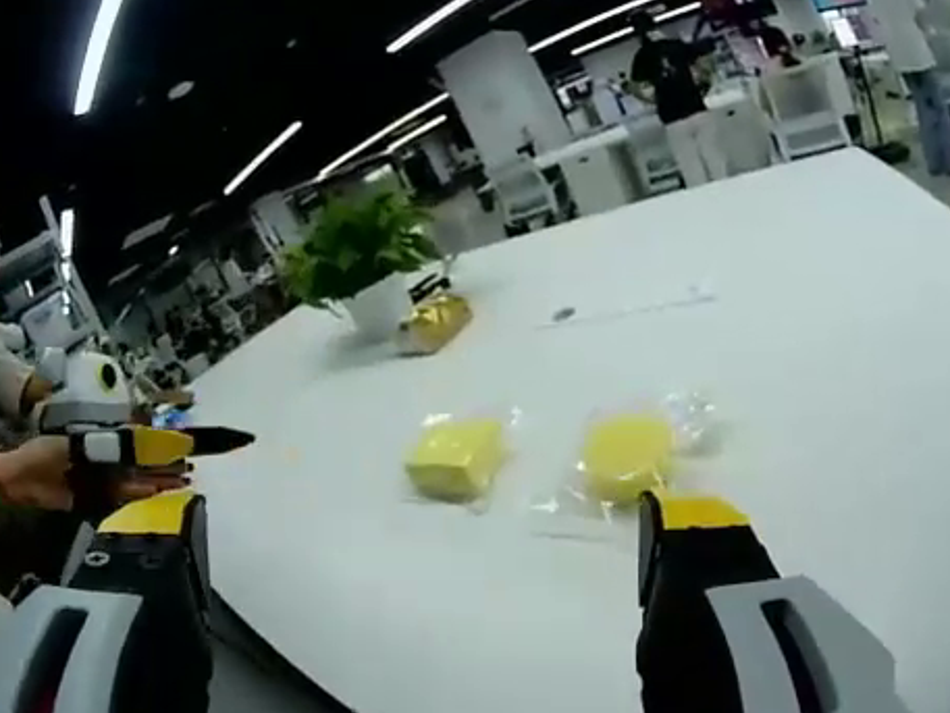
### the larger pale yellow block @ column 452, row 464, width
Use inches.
3.8 in.

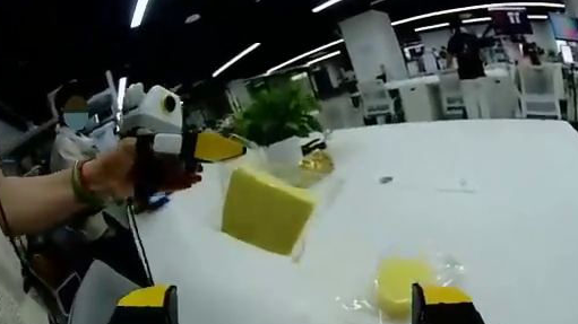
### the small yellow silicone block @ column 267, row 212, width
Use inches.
2.9 in.

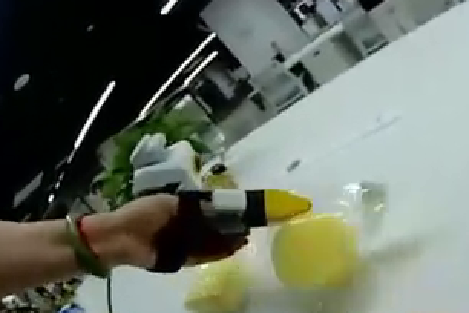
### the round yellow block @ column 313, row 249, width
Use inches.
3.3 in.

